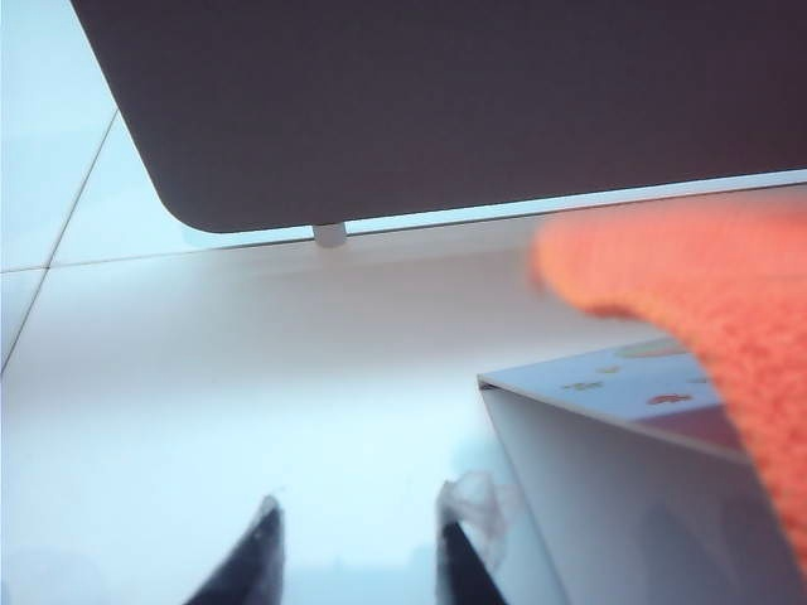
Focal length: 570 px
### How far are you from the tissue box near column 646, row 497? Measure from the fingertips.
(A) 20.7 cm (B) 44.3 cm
(A) 20.7 cm

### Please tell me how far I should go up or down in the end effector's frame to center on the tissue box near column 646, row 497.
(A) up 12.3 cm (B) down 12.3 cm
(B) down 12.3 cm

